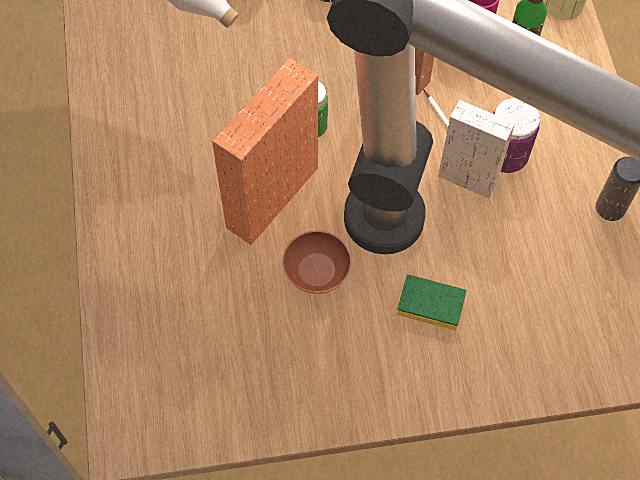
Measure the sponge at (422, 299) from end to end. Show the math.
Real size ≈ 10.1 cm
Opposite edges: (401, 294), (461, 310)
Apparent size = √((461 - 401)² + (310 - 294)²) = 62 px
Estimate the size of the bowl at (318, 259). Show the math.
Real size ≈ 11.1 cm
Opposite edges: (293, 284), (340, 238)
Apparent size = √((340 - 293)² + (284 - 238)²) = 66 px
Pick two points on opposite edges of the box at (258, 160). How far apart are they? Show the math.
Real size ≈ 23.7 cm
Opposite edges: (222, 203), (317, 94)
Apparent size = √((317 - 222)² + (203 - 94)²) = 145 px
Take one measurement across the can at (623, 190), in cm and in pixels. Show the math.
Real size ≈ 5.0 cm
Opposite edges: (606, 182), (634, 196)
Apparent size = √((634 - 606)² + (196 - 182)²) = 31 px
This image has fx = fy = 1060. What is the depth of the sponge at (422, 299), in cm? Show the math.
Depth = focal length × real size / apparent size = 1060 × 10.1 / 62 = 172.7 cm
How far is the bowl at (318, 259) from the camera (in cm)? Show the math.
Depth = focal length × real size / apparent size = 1060 × 11.1 / 66 = 178.3 cm
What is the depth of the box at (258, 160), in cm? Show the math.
Depth = focal length × real size / apparent size = 1060 × 23.7 / 145 = 173.3 cm
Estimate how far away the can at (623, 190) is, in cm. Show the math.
Depth = focal length × real size / apparent size = 1060 × 5.0 / 31 = 171.0 cm
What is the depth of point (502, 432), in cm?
255.4
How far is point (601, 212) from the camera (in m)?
1.827
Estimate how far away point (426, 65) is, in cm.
188.9
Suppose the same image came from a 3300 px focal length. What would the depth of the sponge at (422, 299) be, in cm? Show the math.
Depth = focal length × real size / apparent size = 3300 × 10.1 / 62 = 537.6 cm
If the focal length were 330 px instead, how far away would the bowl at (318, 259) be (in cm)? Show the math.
Depth = focal length × real size / apparent size = 330 × 11.1 / 66 = 55.5 cm
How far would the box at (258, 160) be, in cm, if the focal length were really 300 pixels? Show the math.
Depth = focal length × real size / apparent size = 300 × 23.7 / 145 = 49.0 cm
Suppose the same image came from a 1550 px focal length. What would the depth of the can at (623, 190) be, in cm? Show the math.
Depth = focal length × real size / apparent size = 1550 × 5.0 / 31 = 250.0 cm
